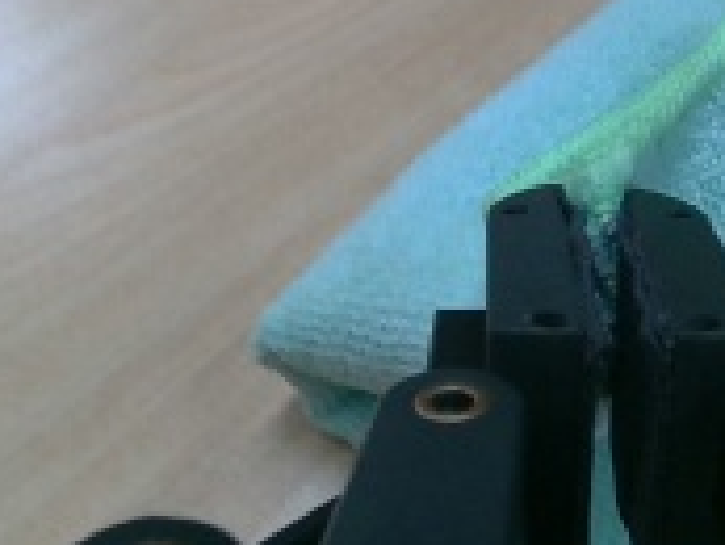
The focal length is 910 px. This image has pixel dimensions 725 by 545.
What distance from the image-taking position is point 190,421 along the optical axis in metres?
0.179

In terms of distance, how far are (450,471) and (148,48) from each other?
202mm

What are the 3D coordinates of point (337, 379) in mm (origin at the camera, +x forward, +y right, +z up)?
(159, -4, -18)

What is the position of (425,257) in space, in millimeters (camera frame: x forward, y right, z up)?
(151, 11, 2)

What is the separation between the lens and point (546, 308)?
3.19 inches

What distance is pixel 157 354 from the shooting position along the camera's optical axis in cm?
18.8

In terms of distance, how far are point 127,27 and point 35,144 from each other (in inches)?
1.68

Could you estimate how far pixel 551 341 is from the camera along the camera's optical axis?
0.078 m

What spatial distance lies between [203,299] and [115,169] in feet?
0.146

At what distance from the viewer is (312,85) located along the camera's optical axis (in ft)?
0.751

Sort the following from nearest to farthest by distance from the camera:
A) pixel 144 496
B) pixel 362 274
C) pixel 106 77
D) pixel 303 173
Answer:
1. pixel 362 274
2. pixel 144 496
3. pixel 303 173
4. pixel 106 77

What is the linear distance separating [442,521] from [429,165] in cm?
11.9

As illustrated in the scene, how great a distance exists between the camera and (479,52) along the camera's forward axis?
0.755 feet

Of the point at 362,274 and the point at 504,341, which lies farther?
the point at 362,274

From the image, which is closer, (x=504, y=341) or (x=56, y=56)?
(x=504, y=341)

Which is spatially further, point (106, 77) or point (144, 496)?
point (106, 77)

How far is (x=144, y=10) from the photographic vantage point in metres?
0.252

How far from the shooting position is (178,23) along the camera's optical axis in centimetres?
24.8

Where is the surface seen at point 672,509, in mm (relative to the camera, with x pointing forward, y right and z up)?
(78, 28, -21)

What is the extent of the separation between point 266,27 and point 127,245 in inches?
2.89

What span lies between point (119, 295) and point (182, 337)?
0.018 m

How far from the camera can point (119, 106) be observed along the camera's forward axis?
0.231 m

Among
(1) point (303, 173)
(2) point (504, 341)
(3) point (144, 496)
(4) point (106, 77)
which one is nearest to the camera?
(2) point (504, 341)
